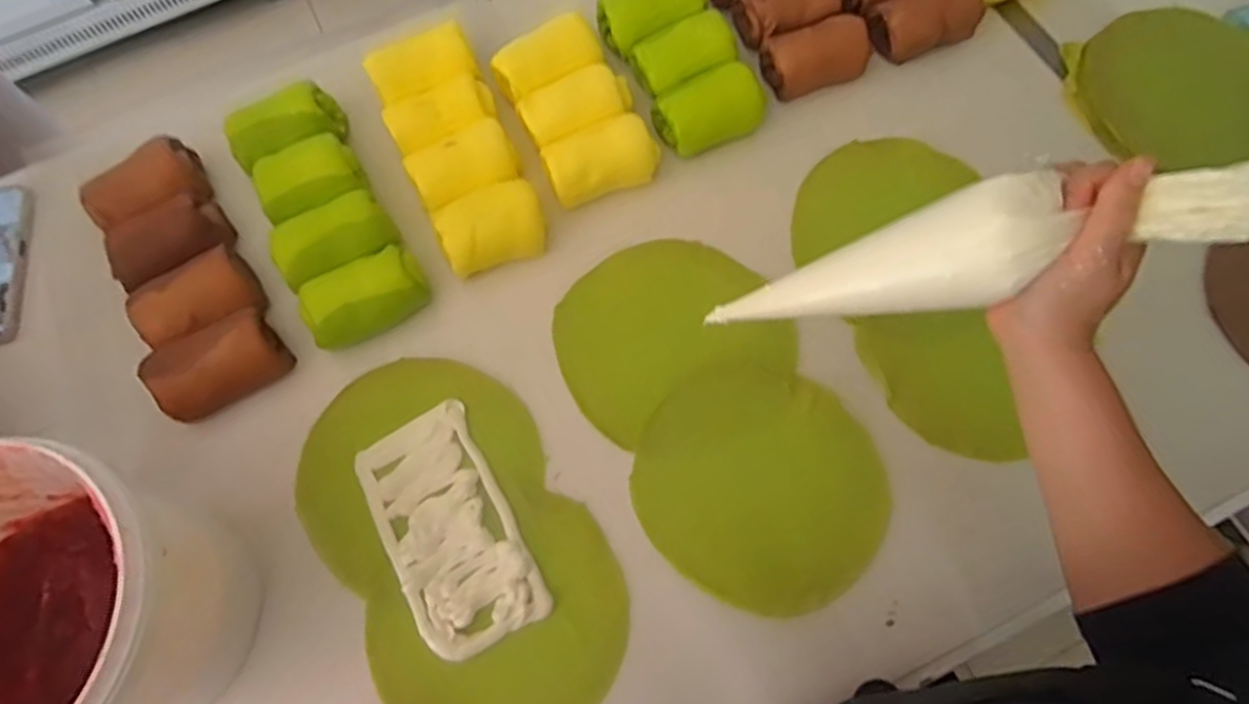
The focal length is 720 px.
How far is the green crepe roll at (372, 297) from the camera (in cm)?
65.9
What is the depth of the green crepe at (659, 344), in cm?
65.2
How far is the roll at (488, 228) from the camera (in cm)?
67.2
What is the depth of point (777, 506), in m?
0.60
